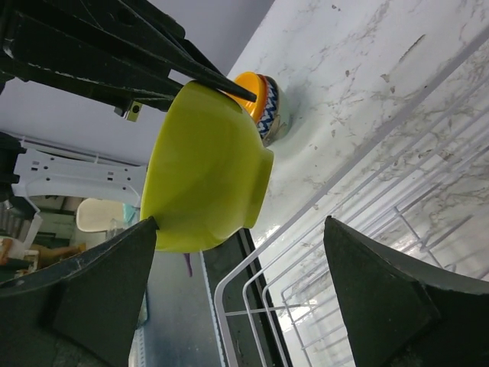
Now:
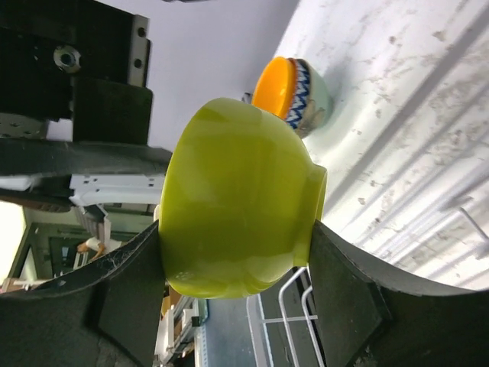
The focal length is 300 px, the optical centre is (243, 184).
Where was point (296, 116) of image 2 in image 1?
[264, 128]
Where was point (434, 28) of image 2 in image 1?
[381, 71]
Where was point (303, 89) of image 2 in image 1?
[271, 105]
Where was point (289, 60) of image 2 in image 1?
[259, 77]
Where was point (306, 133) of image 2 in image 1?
[269, 143]
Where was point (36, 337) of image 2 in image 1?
on the gripper
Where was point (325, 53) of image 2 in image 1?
[286, 73]
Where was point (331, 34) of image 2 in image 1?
[292, 58]
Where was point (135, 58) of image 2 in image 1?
moved
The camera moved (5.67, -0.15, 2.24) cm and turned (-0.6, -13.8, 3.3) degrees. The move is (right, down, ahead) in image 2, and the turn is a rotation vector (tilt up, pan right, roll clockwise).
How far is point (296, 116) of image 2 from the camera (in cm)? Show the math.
Match in image 1: (264, 128)
Lens distortion: small
Without the rotation = (264, 128) rotated by (0.6, 13.8, -3.3) degrees = (336, 119)
Disparity in x = 336 − 296 = 40 px
Pixels from centre = 336 − 243 = 93 px
Depth = (focal length × move right − pixels from centre × move ahead) / disparity = (300 × 5.67 − 93 × 2.24) / 40 = (1701 − 208.32) / 40 = 1492.68 / 40 = 37.3 cm
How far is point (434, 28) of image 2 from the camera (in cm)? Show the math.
Match in image 1: (381, 71)
Lens distortion: small
Without the rotation = (381, 71) rotated by (0.6, 13.8, -3.3) degrees = (474, 38)
Disparity in x = 474 − 434 = 40 px
Pixels from centre = 474 − 243 = 231 px
Depth = (focal length × move right − pixels from centre × move ahead) / disparity = (300 × 5.67 − 231 × 2.24) / 40 = (1701 − 517.44) / 40 = 1183.56 / 40 = 29.6 cm
